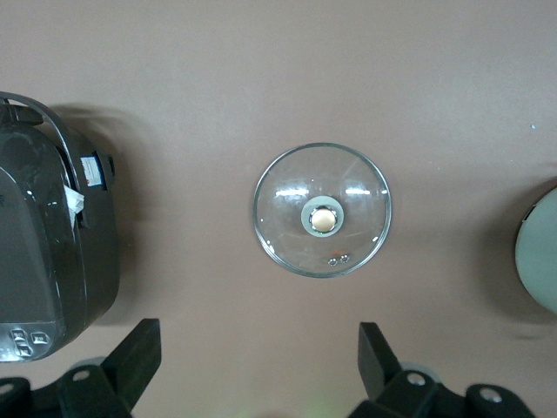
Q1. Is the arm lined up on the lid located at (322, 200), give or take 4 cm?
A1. No

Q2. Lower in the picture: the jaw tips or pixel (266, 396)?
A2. Pixel (266, 396)

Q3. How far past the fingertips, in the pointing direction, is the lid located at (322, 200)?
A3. Approximately 39.7 cm

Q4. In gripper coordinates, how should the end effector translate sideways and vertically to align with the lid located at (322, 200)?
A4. Right: 7.7 cm / up: 4.7 cm

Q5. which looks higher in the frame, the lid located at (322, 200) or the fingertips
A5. The lid located at (322, 200)

